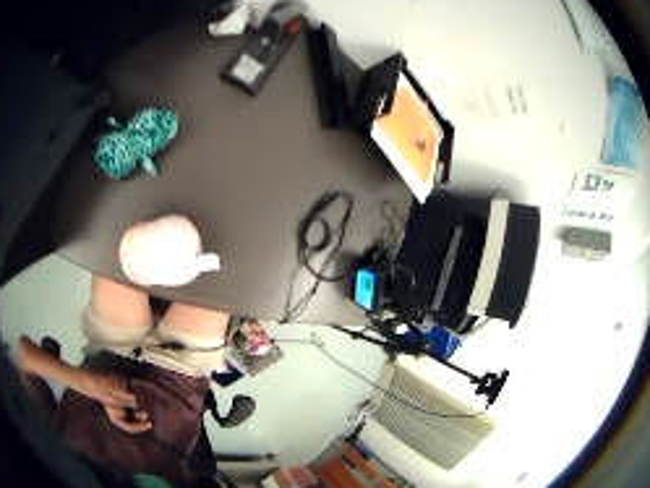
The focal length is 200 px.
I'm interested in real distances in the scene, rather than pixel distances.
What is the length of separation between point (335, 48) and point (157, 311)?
0.985m

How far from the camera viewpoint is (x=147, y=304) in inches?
15.80

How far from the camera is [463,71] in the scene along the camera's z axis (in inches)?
12.73

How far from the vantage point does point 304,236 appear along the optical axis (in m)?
0.440

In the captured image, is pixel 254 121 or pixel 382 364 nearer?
pixel 254 121

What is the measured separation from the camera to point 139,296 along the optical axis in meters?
0.367

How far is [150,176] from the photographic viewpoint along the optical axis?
0.819 ft

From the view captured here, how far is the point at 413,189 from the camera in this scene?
0.494 meters

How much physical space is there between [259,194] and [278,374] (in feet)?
6.358

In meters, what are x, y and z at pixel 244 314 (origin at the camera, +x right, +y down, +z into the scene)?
(-0.177, 0.164, 0.415)

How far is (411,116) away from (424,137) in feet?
0.275

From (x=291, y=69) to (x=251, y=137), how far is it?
20.6cm

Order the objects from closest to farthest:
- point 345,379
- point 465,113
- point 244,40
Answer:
point 244,40, point 465,113, point 345,379

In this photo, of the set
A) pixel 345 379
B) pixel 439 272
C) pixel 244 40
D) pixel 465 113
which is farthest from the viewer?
pixel 345 379

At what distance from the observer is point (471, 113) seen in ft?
1.494

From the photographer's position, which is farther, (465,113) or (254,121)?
(465,113)

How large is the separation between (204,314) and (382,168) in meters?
0.655

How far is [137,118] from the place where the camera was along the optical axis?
16.7cm

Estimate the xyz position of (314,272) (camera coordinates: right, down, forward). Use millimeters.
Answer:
(-24, 68, 462)

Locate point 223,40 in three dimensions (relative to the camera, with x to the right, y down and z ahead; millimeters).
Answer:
(-211, -425, 238)

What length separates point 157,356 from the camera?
35.3 cm

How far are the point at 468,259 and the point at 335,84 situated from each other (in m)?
1.118

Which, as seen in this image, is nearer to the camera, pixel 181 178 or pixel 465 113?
pixel 181 178
